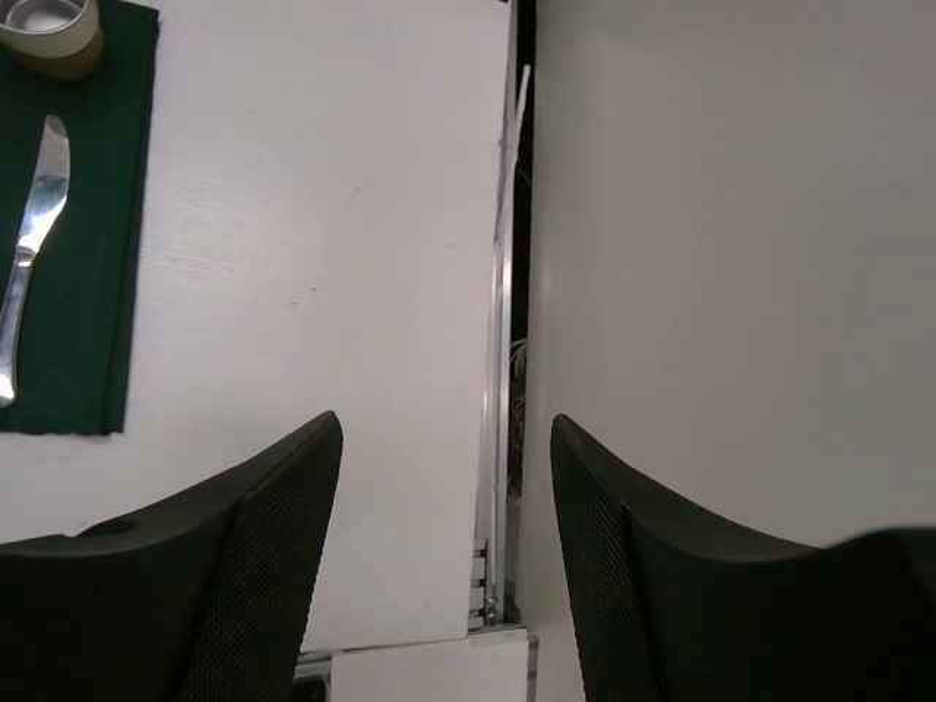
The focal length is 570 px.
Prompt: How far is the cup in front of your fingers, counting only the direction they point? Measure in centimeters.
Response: 33.4

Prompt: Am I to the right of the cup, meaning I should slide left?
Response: yes

